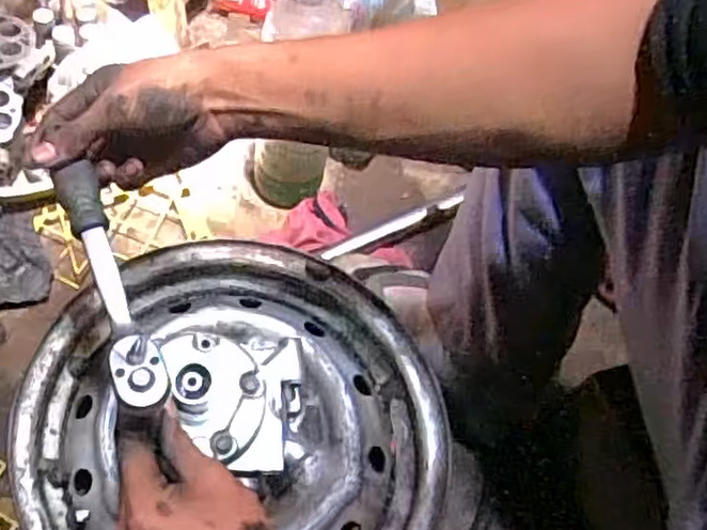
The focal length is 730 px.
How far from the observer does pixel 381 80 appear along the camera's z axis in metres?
0.425

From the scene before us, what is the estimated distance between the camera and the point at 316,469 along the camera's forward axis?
61.0 cm

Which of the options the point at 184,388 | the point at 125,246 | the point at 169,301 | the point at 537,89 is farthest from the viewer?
the point at 125,246

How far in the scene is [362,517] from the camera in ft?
1.994

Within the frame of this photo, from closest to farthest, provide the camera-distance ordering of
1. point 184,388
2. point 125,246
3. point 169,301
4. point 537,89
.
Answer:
point 537,89
point 184,388
point 169,301
point 125,246

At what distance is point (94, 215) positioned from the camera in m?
0.429

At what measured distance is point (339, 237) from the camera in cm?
86.7

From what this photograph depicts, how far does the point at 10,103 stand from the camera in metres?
0.804

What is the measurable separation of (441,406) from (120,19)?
664mm

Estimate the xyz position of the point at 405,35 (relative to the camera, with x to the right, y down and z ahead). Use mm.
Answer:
(27, -131, 428)

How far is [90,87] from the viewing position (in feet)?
1.519

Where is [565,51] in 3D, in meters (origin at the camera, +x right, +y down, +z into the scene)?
(0.104, -0.109, 0.401)

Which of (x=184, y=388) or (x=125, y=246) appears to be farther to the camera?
(x=125, y=246)

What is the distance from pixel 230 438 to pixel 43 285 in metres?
0.427

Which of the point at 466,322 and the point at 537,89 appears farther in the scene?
the point at 466,322

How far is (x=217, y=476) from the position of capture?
43.7cm

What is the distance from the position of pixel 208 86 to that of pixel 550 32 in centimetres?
18.9

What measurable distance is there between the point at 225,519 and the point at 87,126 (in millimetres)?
246

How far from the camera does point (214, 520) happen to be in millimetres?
405

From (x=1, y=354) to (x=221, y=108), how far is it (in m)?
0.471

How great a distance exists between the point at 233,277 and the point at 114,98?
0.300m

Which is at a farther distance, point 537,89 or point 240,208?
point 240,208

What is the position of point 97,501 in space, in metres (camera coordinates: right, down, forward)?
(-0.208, 0.193, 0.572)
